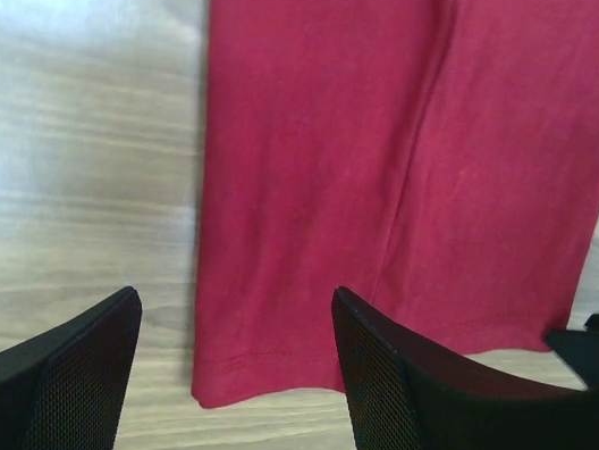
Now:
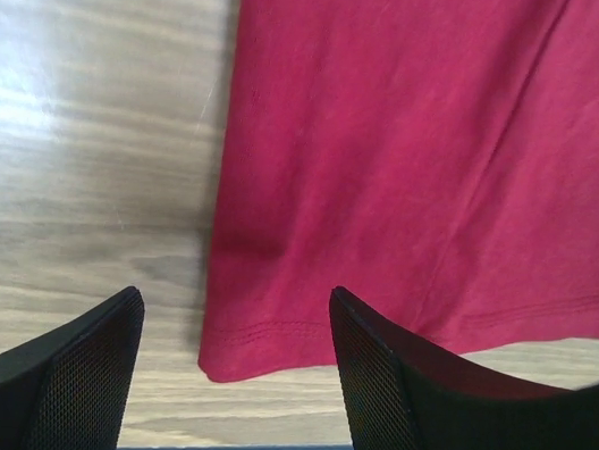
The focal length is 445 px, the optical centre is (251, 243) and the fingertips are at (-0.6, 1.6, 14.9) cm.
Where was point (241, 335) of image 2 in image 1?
[225, 365]
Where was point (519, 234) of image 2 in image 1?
[432, 269]
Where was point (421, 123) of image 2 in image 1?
[343, 193]
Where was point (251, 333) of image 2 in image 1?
[232, 364]
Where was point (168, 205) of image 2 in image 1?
[162, 267]
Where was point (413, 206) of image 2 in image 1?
[347, 253]
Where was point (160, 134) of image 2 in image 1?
[153, 215]
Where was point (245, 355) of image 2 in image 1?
[230, 382]
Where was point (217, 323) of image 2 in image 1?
[205, 356]
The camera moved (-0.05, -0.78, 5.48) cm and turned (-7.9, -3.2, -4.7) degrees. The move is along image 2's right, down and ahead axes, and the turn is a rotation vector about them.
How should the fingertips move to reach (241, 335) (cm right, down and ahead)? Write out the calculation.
Match in image 1: (225, 365)
Lens distortion: small
Without the rotation = (225, 365) rotated by (7.9, 3.2, 4.7) degrees = (243, 299)
Shift in y = 299 - 335 = -36 px
Pixels from centre = 299 - 243 = 56 px
Depth = (focal length * move down - pixels from centre * move ahead) / shift = (445 * (-0.78) - 56 * 5.48) / (-36) = (-347.1 - 306.88) / (-36) = -653.98 / (-36) = 18.2 cm
Right of the camera = (x - centre x) * depth / focal length = (241 - 251) * 18.2 / 445 = -0.4 cm
Down from the camera = (y - centre y) * depth / focal length = (335 - 243) * 18.2 / 445 = 3.8 cm
Offset = (right, down, depth) - fingertips = (-0.4, 3.8, 18.2) - (-0.6, 1.6, 14.9) = (0.2, 2.2, 3.3) cm
Between the fingers? no
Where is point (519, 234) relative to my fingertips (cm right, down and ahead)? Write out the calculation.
Match in image 1: (432, 269)
Lens distortion: small
Without the rotation = (432, 269) rotated by (7.9, 3.2, 4.7) degrees = (461, 224)
Shift in x = 461 - 519 = -58 px
Pixels from centre = 461 - 251 = 210 px
Depth = (focal length * move right - pixels from centre * move ahead) / shift = (445 * (-0.05) - 210 * 5.48) / (-58) = (-22.25 - 1150.8) / (-58) = -1173.05 / (-58) = 20.2 cm
Right of the camera = (x - centre x) * depth / focal length = (519 - 251) * 20.2 / 445 = 12.2 cm
Down from the camera = (y - centre y) * depth / focal length = (234 - 243) * 20.2 / 445 = -0.4 cm
Offset = (right, down, depth) - fingertips = (12.2, -0.4, 20.2) - (-0.6, 1.6, 14.9) = (12.8, -2.0, 5.3) cm
Between the fingers? no
